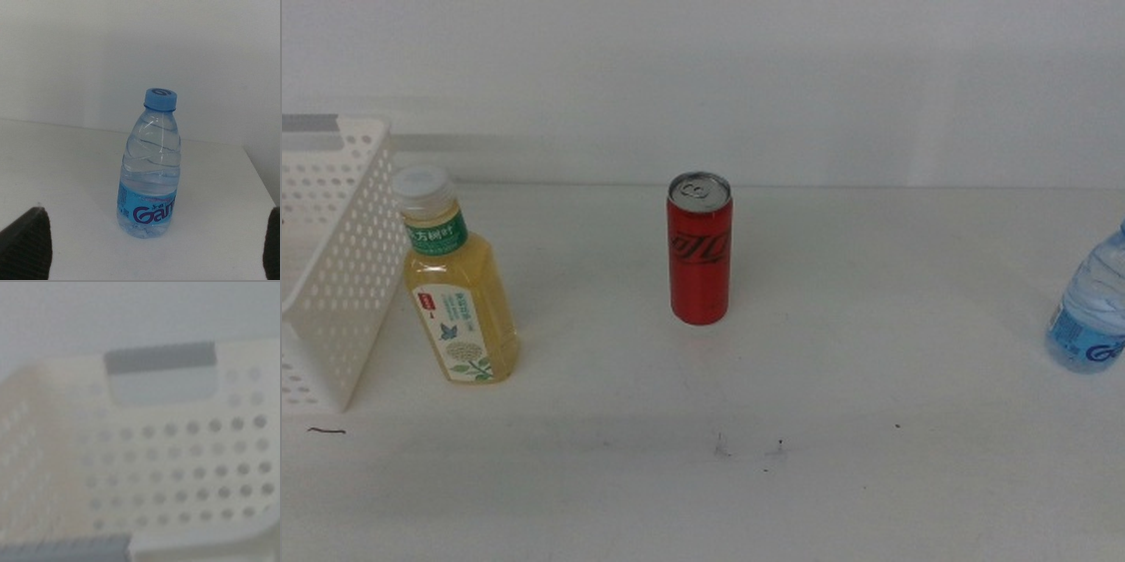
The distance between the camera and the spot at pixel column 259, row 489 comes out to 20.8 inches.
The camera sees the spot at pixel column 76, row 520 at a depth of 22.0 inches.
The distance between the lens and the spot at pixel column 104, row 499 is 21.8 inches.
